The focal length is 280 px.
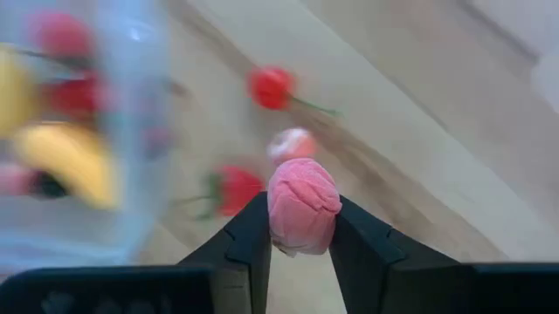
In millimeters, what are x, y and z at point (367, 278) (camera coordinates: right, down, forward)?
(22, 30, 71)

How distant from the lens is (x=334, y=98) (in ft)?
0.562

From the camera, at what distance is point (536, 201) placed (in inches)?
6.23

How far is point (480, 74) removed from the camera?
153 mm

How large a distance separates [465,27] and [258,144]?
133 millimetres

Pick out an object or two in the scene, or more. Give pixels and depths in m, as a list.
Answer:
- pink fruit (302, 205): 0.087 m

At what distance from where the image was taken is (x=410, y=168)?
0.169 meters

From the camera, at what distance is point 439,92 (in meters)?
0.159

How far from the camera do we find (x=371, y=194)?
0.176 m

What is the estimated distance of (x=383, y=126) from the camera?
16.8 centimetres

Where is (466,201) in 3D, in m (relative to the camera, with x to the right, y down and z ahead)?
(0.110, 0.026, 0.166)

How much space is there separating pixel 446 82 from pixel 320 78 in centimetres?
7.0

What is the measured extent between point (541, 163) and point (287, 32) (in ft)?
0.524

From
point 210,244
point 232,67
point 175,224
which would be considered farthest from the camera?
point 175,224

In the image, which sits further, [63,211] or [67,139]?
[63,211]

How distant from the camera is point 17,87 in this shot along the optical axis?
193 mm

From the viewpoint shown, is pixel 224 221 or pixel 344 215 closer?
pixel 344 215

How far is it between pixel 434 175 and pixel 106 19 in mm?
235
